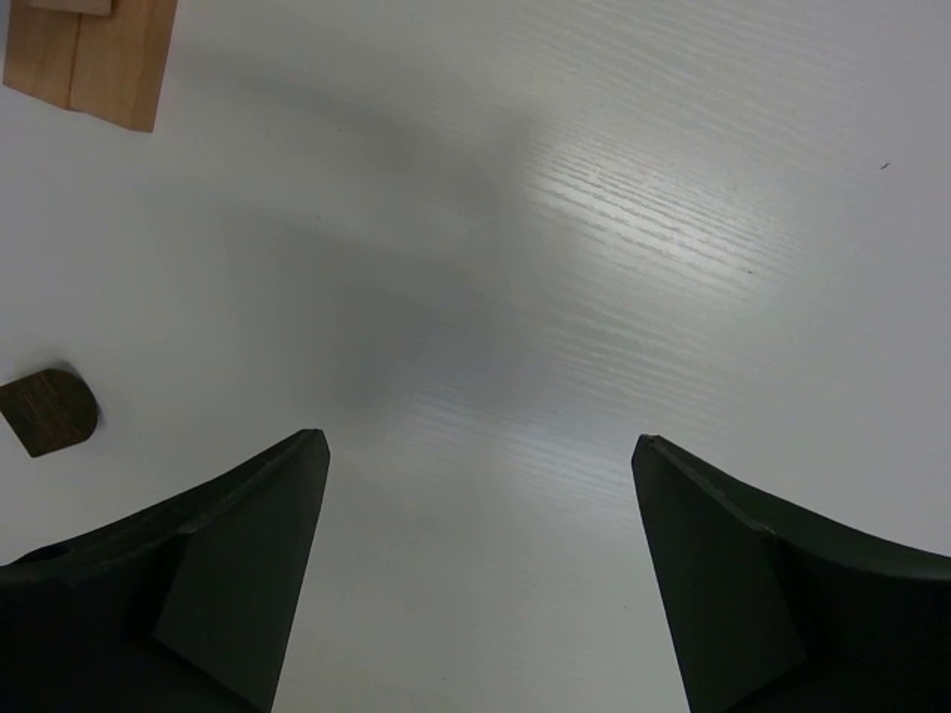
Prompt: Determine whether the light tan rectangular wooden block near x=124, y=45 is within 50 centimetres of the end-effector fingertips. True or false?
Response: true

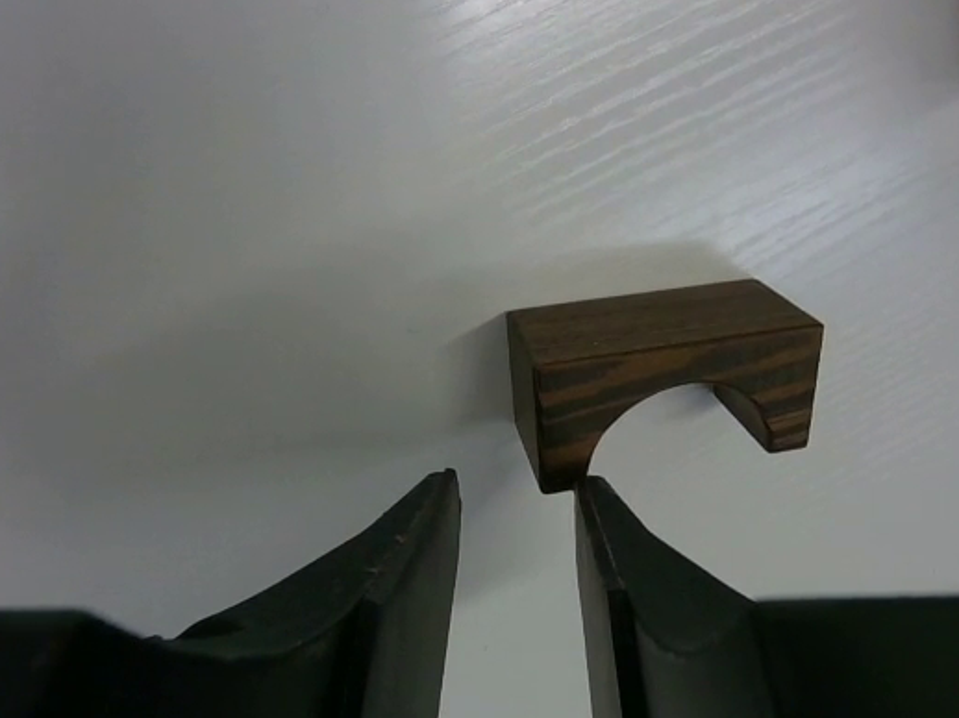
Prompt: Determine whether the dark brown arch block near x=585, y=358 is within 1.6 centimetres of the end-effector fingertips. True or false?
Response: false

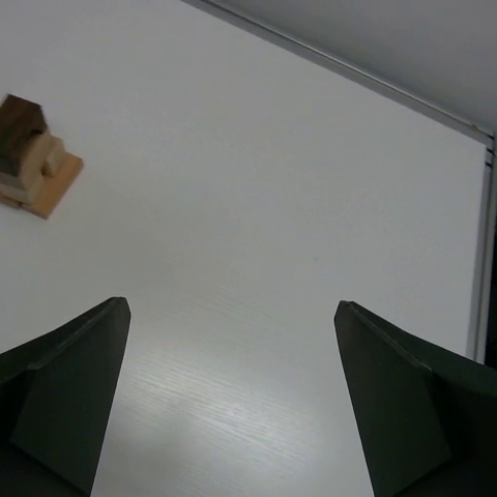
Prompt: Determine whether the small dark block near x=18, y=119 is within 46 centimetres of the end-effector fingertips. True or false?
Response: true

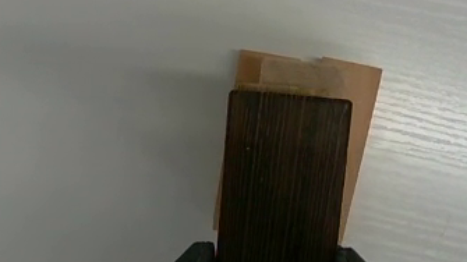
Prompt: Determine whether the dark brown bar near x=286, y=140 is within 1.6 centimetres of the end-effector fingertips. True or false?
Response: false

